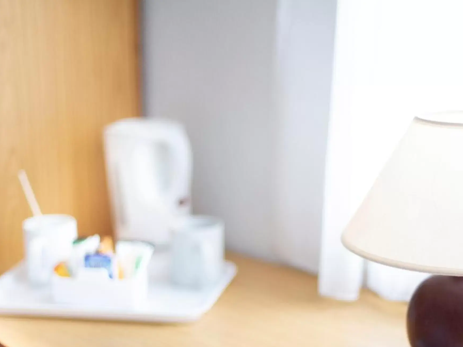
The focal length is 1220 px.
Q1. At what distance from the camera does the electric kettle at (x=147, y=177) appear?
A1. approx. 1.88 metres

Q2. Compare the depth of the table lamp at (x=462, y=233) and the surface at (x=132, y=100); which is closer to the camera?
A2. the table lamp at (x=462, y=233)

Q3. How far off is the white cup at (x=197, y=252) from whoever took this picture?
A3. approx. 1.74 metres

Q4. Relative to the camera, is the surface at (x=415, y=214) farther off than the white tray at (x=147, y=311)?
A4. nope

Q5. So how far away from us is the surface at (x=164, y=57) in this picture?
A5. approx. 2.01 metres

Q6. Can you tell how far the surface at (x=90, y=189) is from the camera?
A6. approx. 1.98 metres

